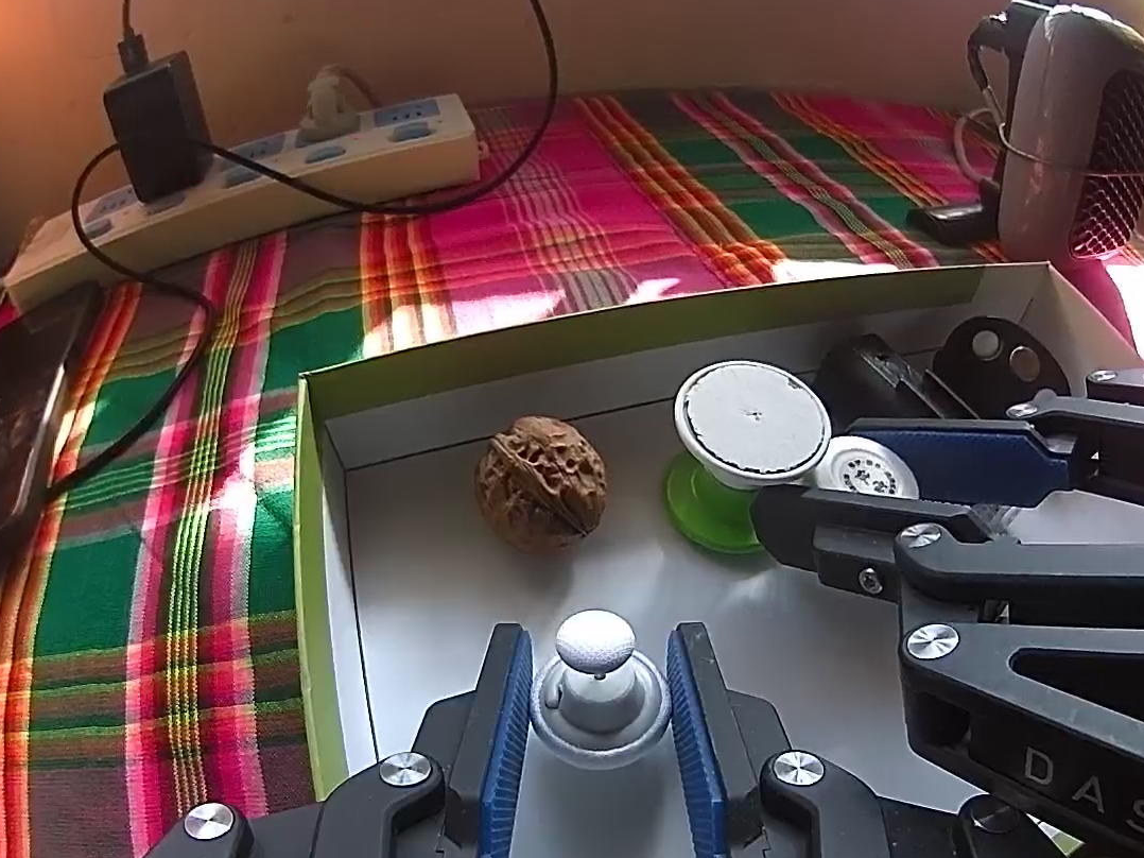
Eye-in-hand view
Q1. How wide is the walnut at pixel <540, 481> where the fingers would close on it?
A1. Around 28 millimetres

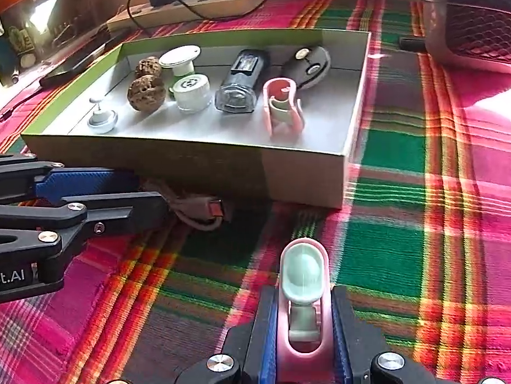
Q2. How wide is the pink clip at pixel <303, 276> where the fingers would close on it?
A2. Around 17 millimetres

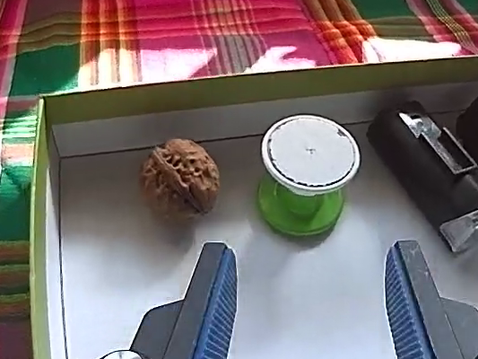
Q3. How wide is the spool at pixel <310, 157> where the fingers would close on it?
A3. Around 28 millimetres

